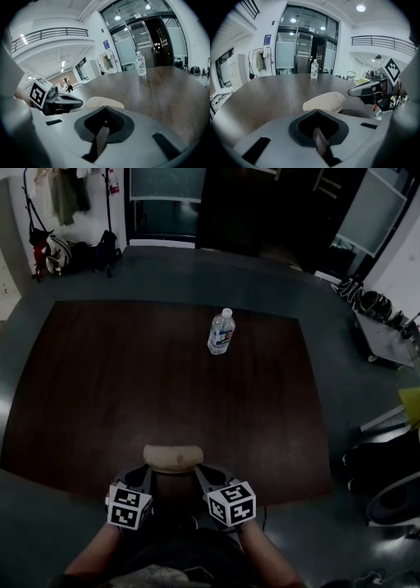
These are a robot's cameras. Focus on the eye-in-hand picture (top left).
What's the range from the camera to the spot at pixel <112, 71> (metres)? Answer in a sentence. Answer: Seen from the camera, the spot at pixel <112, 71> lies at a depth of 2.704 m.
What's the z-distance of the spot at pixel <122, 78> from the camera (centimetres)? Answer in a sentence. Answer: The camera is separated from the spot at pixel <122, 78> by 45.0 cm.
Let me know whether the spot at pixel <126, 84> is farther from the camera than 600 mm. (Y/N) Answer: N
